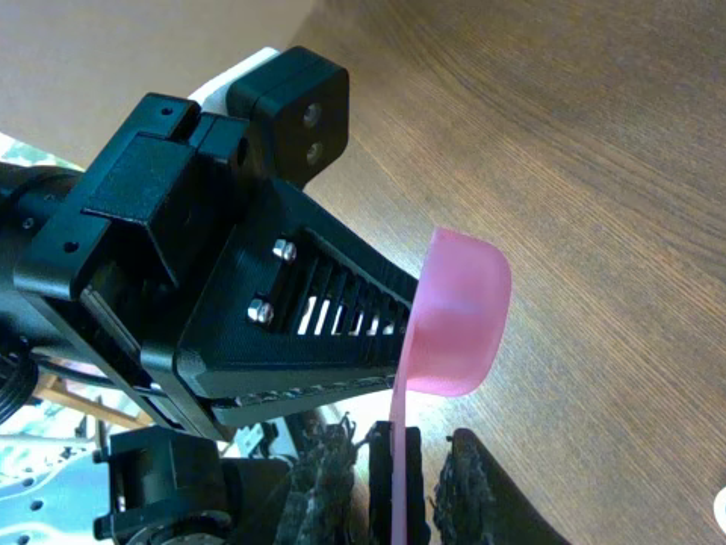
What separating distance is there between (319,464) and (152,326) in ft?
0.257

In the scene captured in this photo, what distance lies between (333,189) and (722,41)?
1.221ft

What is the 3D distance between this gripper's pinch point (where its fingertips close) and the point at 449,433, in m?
0.282

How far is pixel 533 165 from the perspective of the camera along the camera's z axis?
0.375 m

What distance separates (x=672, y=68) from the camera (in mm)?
319

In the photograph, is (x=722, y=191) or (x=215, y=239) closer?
(x=215, y=239)

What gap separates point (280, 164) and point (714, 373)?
251 millimetres

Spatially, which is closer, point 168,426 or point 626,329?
point 168,426

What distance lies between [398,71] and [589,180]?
27.7cm

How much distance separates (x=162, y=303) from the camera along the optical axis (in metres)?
0.129

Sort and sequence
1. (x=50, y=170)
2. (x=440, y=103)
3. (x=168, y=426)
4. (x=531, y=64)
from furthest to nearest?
(x=440, y=103) > (x=531, y=64) > (x=168, y=426) > (x=50, y=170)

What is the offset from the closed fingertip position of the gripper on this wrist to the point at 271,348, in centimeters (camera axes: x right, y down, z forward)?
(-3.1, -1.5, 3.4)

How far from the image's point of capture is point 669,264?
285 mm

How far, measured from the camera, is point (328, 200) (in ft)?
1.811

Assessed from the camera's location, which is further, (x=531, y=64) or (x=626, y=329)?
(x=531, y=64)

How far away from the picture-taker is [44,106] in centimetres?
68.8

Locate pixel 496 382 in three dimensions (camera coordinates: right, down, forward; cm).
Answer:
(9.6, 7.8, 34.4)

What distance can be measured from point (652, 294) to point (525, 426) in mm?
117

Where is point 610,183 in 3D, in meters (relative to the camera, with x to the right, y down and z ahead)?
(0.172, -0.061, 0.326)

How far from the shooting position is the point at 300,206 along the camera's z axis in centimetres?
14.9

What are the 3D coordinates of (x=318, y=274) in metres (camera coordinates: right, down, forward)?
(-0.013, 0.001, 0.151)

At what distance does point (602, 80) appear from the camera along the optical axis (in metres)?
0.354

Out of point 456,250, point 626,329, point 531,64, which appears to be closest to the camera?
point 456,250

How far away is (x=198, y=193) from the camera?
130mm

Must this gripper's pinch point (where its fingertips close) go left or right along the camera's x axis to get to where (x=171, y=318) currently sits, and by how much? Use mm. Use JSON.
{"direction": "left", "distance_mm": 55}

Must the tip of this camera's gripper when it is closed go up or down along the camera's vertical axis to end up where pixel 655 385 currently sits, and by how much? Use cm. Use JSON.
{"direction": "down", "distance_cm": 3.1}

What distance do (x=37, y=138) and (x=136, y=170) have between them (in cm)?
72.4
